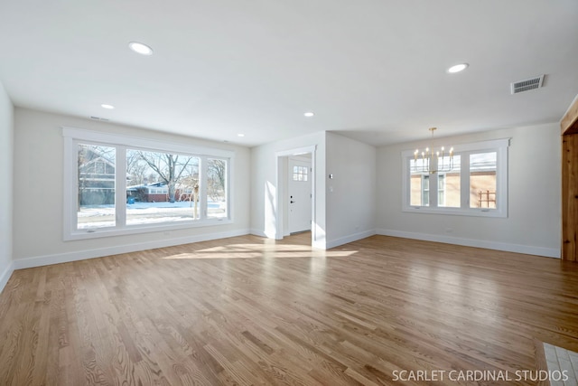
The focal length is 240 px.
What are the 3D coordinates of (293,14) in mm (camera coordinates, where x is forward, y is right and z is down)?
(1774, 30, -1330)

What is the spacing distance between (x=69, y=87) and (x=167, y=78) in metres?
1.39

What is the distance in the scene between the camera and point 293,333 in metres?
2.09

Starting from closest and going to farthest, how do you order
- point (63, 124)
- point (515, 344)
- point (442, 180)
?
point (515, 344) < point (63, 124) < point (442, 180)

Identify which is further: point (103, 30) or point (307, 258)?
point (307, 258)

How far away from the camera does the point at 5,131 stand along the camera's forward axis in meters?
3.19

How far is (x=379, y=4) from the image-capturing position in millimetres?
1681

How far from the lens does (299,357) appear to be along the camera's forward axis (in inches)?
70.2

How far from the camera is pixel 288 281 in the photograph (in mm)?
3283

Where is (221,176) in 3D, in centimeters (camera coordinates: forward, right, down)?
(654, -185, -45)

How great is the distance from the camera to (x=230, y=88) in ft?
9.95

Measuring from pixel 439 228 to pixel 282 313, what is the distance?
511 centimetres

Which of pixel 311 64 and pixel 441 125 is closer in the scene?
pixel 311 64

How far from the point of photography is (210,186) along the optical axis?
6262 mm

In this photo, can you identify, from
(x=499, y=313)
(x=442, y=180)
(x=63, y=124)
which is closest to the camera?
(x=499, y=313)

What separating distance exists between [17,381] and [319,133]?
5.08 m

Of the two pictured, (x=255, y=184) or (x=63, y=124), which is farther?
(x=255, y=184)

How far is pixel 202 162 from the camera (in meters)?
6.07

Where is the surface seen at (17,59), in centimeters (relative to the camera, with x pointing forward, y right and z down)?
(239, -272, -134)

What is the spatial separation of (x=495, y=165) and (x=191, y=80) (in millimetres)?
6157

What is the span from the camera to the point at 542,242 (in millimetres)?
4637

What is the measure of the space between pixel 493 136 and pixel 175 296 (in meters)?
6.65

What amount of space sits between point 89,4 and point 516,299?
15.9 feet
